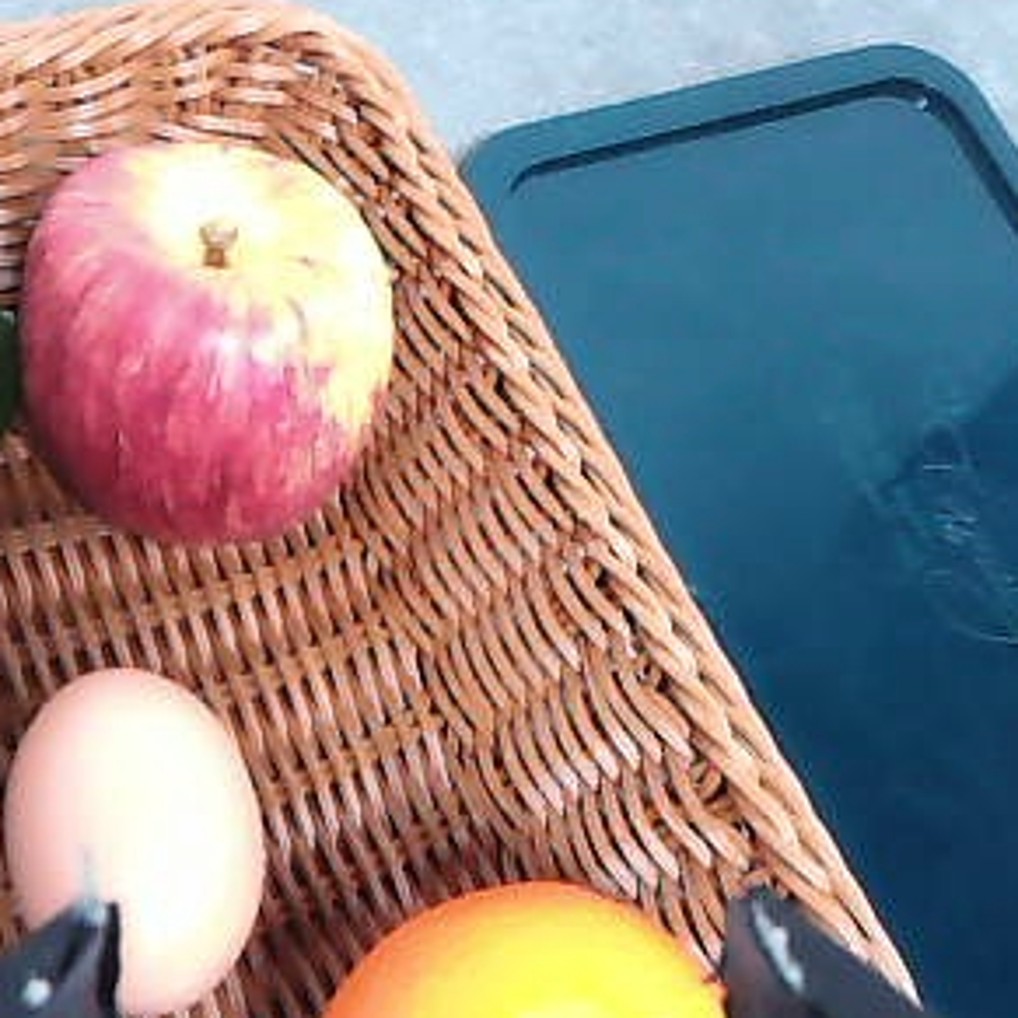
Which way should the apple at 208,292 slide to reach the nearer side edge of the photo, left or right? Left.
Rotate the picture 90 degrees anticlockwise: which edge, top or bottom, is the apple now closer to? Bottom.
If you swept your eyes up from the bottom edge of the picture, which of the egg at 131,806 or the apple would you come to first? The egg.
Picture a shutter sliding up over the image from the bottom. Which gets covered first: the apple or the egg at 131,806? The egg.
